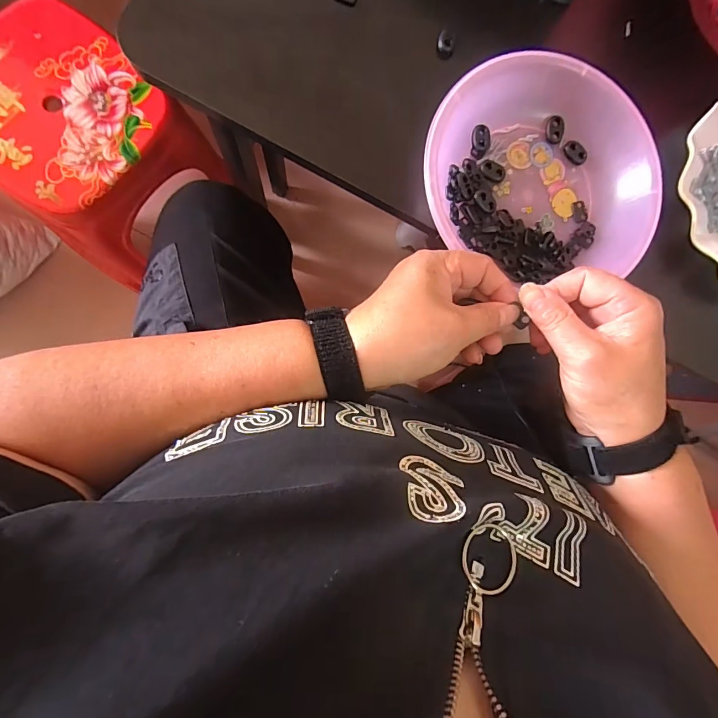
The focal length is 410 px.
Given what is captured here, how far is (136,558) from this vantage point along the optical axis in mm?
136

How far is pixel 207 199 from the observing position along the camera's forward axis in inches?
20.31

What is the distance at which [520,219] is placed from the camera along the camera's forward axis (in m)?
0.342

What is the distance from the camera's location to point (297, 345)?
0.764 feet

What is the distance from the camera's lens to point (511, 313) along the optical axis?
26.5 cm

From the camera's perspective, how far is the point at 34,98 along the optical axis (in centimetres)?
59.7

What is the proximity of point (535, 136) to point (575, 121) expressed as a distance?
3.3 cm

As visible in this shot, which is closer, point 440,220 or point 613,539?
point 613,539

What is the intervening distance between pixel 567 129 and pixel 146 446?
39.5 cm

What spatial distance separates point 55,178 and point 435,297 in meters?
0.621

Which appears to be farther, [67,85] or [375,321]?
[67,85]

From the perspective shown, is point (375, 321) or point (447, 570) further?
point (375, 321)

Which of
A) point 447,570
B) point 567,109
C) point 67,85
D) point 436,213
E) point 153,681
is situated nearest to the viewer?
point 153,681

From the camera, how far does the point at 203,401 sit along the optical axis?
22.7cm

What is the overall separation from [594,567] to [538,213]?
0.901 ft

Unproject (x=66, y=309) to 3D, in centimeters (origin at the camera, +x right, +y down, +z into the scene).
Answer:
(-70.6, -12.0, 104.0)

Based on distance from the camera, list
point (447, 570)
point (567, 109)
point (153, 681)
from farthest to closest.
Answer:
1. point (567, 109)
2. point (447, 570)
3. point (153, 681)

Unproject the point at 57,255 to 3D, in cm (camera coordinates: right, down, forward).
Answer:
(-67.1, -23.2, 96.3)

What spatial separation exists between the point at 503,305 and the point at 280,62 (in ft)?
0.853

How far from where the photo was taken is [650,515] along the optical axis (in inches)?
9.68

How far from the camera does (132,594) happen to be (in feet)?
0.427

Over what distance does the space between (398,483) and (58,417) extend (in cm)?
17.1

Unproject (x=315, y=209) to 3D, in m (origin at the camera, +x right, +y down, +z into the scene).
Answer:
(-0.106, -0.374, 1.044)
